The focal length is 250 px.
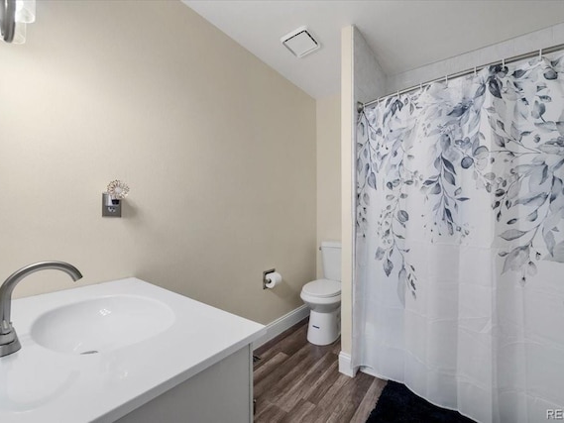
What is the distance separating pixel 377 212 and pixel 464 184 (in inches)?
18.9

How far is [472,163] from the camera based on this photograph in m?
1.20

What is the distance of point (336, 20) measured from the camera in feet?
5.24

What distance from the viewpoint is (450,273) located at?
4.17 feet

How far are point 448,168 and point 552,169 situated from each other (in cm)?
39

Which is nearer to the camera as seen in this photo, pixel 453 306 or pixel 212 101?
pixel 453 306

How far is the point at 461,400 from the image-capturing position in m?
1.23

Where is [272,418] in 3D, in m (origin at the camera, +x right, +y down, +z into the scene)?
(-0.05, 1.06, 1.30)

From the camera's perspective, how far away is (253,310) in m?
1.94

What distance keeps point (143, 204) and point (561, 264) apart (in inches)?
76.3

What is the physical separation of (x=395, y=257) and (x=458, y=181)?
20.9 inches

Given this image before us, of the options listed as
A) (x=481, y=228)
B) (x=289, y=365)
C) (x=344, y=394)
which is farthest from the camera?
(x=289, y=365)

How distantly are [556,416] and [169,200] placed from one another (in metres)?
2.08

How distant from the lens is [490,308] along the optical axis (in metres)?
1.15

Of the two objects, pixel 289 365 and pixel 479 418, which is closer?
pixel 479 418

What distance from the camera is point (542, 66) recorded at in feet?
3.42

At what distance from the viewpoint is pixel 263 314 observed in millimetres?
2016

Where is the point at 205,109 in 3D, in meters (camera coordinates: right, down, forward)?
(-0.48, -0.65, 1.62)

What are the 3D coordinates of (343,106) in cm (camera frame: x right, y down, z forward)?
(41, -69, 164)

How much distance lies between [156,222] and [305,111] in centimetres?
176

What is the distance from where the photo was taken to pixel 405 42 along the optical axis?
5.84 feet

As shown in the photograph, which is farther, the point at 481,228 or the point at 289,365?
the point at 289,365

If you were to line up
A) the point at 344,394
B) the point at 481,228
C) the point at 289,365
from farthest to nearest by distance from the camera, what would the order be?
the point at 289,365
the point at 344,394
the point at 481,228
